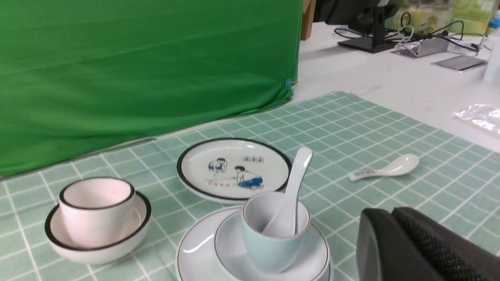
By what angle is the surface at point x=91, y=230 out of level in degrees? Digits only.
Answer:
88
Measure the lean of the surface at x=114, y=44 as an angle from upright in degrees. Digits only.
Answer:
3
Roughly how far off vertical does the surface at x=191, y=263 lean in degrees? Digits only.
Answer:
69
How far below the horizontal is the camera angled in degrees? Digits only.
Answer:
29
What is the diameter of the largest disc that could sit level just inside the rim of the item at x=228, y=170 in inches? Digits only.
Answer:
7
